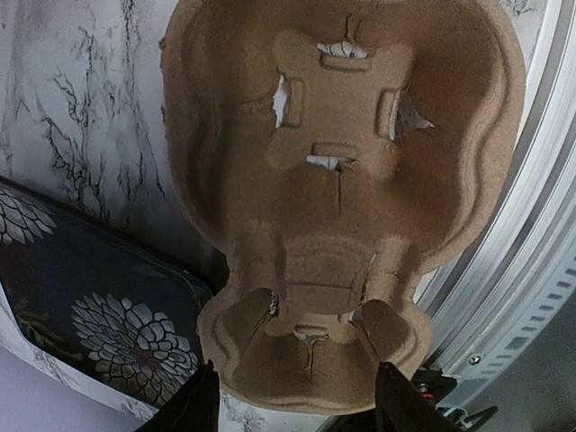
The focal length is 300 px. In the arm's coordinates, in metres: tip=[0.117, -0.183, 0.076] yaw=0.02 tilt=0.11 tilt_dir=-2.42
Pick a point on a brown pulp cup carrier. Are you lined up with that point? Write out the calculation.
Brown pulp cup carrier: pixel (330, 207)
Going straight down, the gripper lands at: (307, 260)
Offset right in the picture: about 0.010 m
Offset up in the picture: about 0.044 m
Picture right, in the arm's axes = (cos(yaw), sin(yaw)) = (cos(0.02), sin(0.02)) = (1.000, 0.020)
Picture up, in the arm's axes = (-sin(yaw), cos(yaw)) = (-0.020, 1.000)
Move = offset right * picture right + offset up * picture up = 0.010 * (1.000, 0.020) + 0.044 * (-0.020, 1.000) = (0.009, 0.044) m
New position = tip + move = (0.117, -0.183) + (0.009, 0.044) = (0.126, -0.139) m
Distance to move = sqrt(0.009^2 + 0.044^2) = 0.045 m
Lined up (within 0.02 m)? 0.045 >= 0.02, so no
